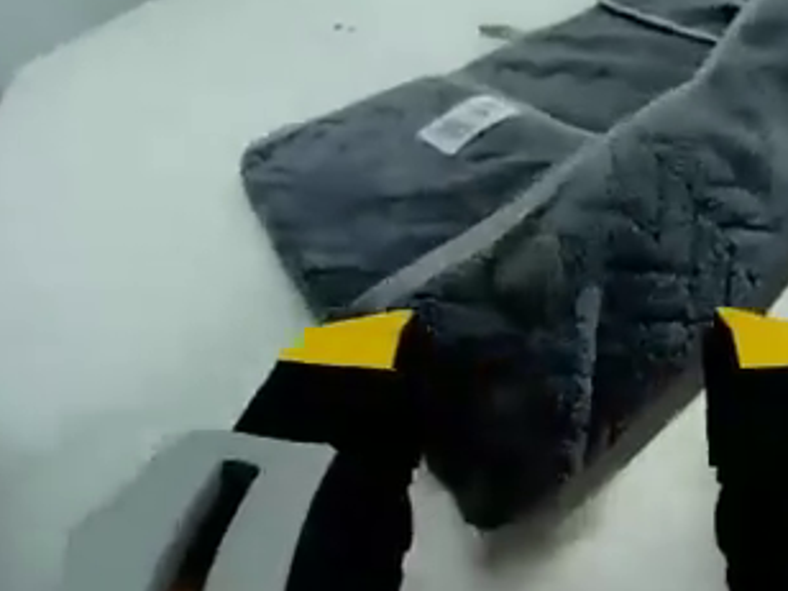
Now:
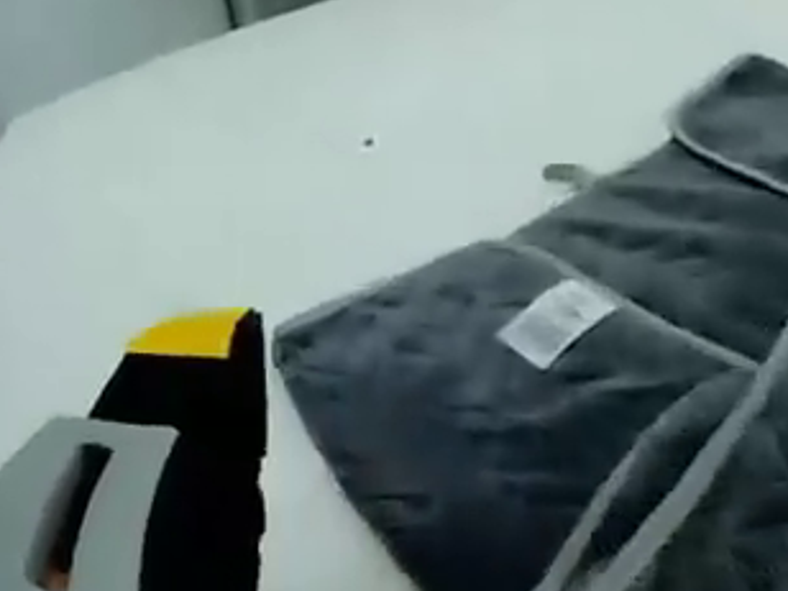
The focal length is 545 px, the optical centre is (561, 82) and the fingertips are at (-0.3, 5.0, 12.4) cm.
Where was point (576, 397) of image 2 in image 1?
[477, 171]
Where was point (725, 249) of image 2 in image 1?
[626, 74]
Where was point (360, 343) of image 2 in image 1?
[310, 150]
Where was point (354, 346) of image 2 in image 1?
[305, 153]
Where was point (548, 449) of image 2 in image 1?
[448, 207]
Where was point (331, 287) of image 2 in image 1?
[296, 118]
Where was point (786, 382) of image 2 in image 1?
[638, 129]
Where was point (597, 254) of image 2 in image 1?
[516, 81]
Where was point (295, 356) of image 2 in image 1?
[257, 165]
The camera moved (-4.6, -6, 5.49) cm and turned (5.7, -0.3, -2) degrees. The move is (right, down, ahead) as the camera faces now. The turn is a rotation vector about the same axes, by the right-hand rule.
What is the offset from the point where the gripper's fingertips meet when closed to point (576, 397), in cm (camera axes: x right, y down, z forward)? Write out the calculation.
In image 1: (477, 171)
Lens distortion: too large to triangulate
Estimated depth ≈ 19.0 cm
Right of the camera ≈ 0.6 cm
Down from the camera ≈ 12.5 cm
From the fingertips = (right, down, depth) - fingertips = (0.6, 12.5, 19.0) - (-0.3, 5.0, 12.4) = (0.9, 7.5, 6.6) cm
Would closing now pinch that exact spot? no
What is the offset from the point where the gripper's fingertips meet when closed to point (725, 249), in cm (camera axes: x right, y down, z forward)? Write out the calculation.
In image 1: (626, 74)
Lens distortion: too large to triangulate
Estimated depth ≈ 26.8 cm
Right of the camera ≈ 8.6 cm
Down from the camera ≈ 8.8 cm
From the fingertips = (right, down, depth) - fingertips = (8.6, 8.8, 26.8) - (-0.3, 5.0, 12.4) = (8.9, 3.8, 14.4) cm
Would closing now pinch that exact spot? no
